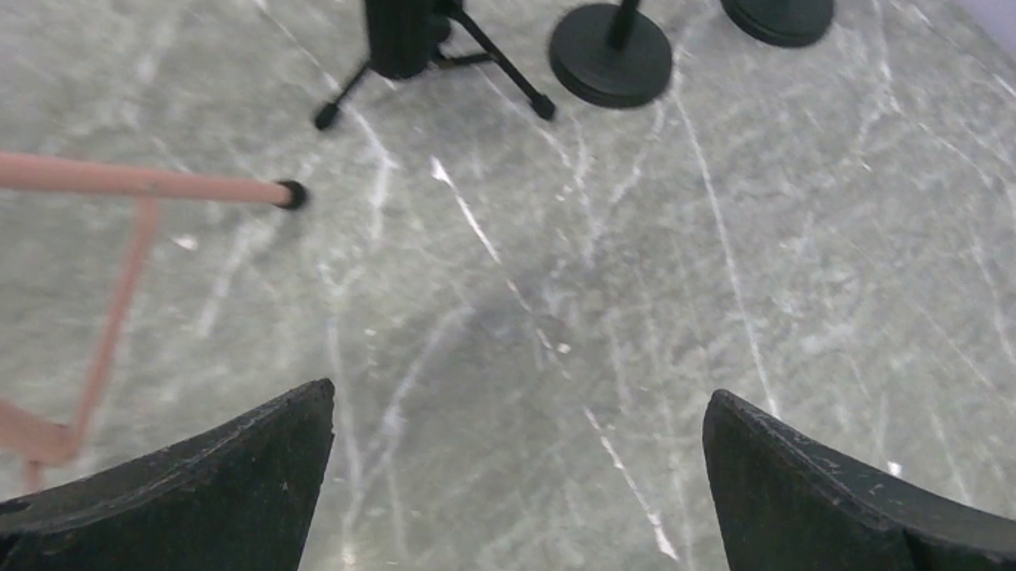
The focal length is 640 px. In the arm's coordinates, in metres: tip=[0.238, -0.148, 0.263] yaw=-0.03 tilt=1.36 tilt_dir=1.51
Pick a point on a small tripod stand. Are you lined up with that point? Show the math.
Small tripod stand: pixel (446, 13)
Going straight down, the gripper lands at: (459, 542)
Offset right in the image ≈ -0.038 m
Offset up in the image ≈ 0.336 m
Image right, in the arm's axes = (cos(yaw), sin(yaw)) = (cos(-0.03), sin(-0.03)) = (1.000, -0.030)
Image up, in the arm's axes = (-sin(yaw), cos(yaw)) = (0.030, 1.000)
Move = offset right × image right + offset up × image up = -0.038 × (1.000, -0.030) + 0.336 × (0.030, 1.000) = (-0.028, 0.337) m
New position = tip + move = (0.238, -0.148) + (-0.028, 0.337) = (0.210, 0.189) m
Length of the move = √((-0.028)² + 0.337²) = 0.338 m
Lined up (within 0.02 m)? 0.338 ≥ 0.02, so no
